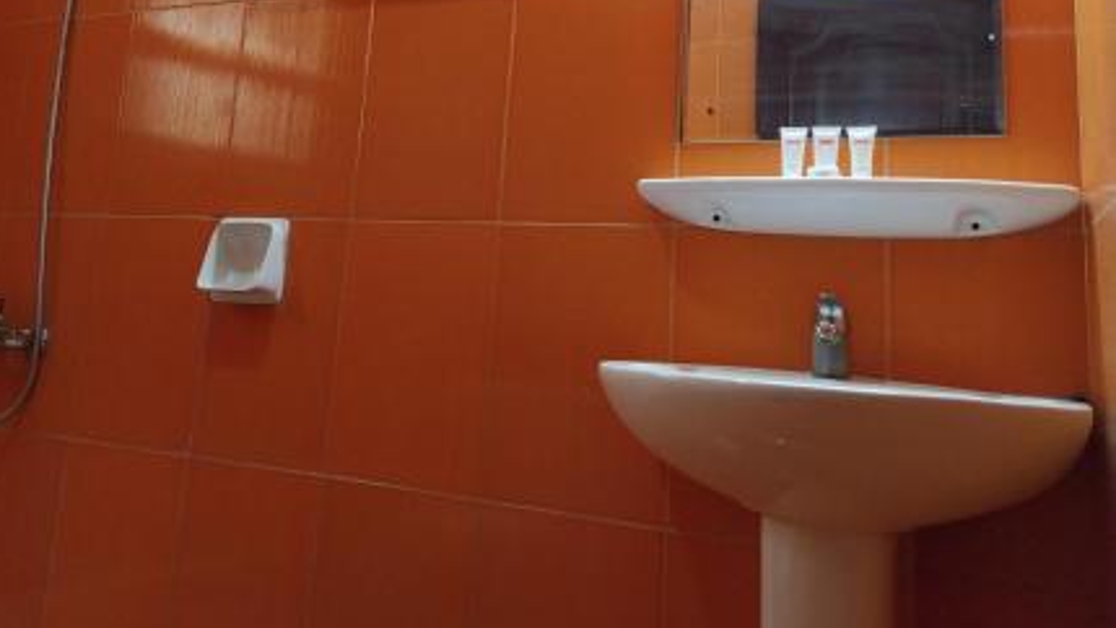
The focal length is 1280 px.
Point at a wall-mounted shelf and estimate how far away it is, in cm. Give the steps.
Pixel: (857, 203)
Opposite edges: (639, 193), (1070, 208)
Size in pixels = √((1070 - 639)² + (208 - 193)²) = 431 px
Real size ≈ 55.3 cm
Distance = focal length · real size / size in pixels = 1280 · 55.3 / 431 = 164.2 cm
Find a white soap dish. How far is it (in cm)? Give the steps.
Pixel: (245, 260)
Opposite edges: (211, 297), (284, 219)
Size in pixels = √((284 - 211)² + (297 - 219)²) = 107 px
Real size ≈ 17.1 cm
Distance = focal length · real size / size in pixels = 1280 · 17.1 / 107 = 204.6 cm
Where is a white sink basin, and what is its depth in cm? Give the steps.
Pixel: (847, 442)
Opposite edges: (613, 406), (1070, 463)
Size in pixels = √((1070 - 613)² + (463 - 406)²) = 461 px
Real size ≈ 51.4 cm
Distance = focal length · real size / size in pixels = 1280 · 51.4 / 461 = 142.7 cm
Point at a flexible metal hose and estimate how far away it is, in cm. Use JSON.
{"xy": [42, 208], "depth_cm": 222.5}
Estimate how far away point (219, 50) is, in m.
2.181
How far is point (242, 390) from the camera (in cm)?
202.7
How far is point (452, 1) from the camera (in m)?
2.020
